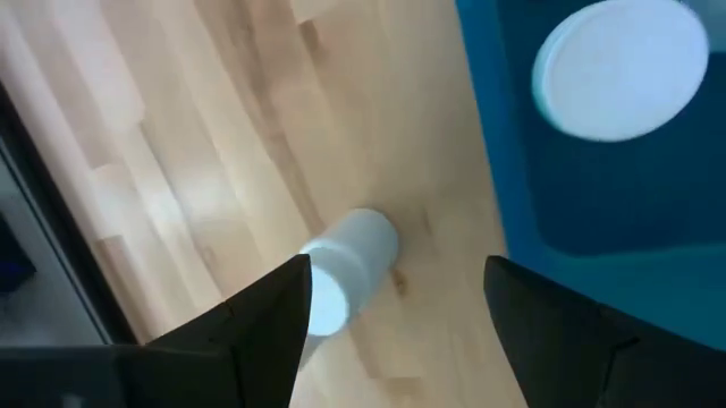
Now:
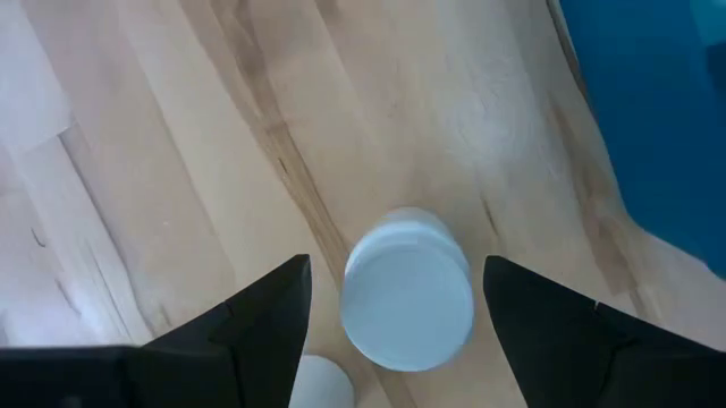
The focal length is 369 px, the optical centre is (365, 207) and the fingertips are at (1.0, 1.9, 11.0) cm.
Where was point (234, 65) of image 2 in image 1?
[246, 85]
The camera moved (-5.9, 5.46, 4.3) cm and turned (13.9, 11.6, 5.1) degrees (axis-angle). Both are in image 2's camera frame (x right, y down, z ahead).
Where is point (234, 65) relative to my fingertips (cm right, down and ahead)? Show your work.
Same point in image 1: (246, 85)
Lens distortion: small
Corrected for the turn = (246, 85) rotated by (-13.9, -11.6, -5.1) degrees = (157, 187)
Shift in y = 187 - 65 = 122 px
Pixels from centre = 187 - 207 = -20 px
Depth = (focal length * move down - pixels from centre * move ahead) / shift = (369 * 5.46 - (-20) * 4.3) / 122 = (2014.74 - (-86)) / 122 = 2100.74 / 122 = 17.2 cm
Right of the camera = (x - centre x) * depth / focal length = (234 - 365) * 17.2 / 369 = -6.1 cm
Down from the camera = (y - centre y) * depth / focal length = (65 - 207) * 17.2 / 369 = -6.6 cm
From the fingertips = (right, down, depth) - fingertips = (-6.1, -6.6, 17.2) - (1.0, 1.9, 11.0) = (-7.1, -8.5, 6.2) cm
Between the fingers? no
